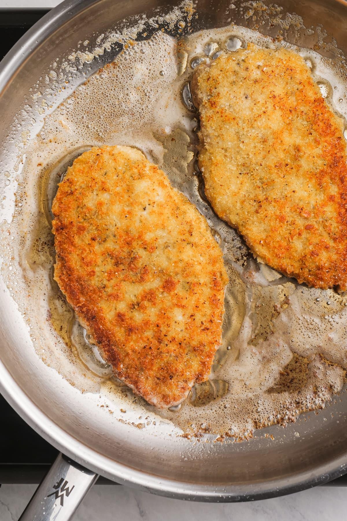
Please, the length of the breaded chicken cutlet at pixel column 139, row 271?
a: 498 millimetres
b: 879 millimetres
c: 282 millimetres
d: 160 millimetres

d

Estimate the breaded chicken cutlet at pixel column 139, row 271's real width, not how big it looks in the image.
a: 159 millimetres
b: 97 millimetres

b

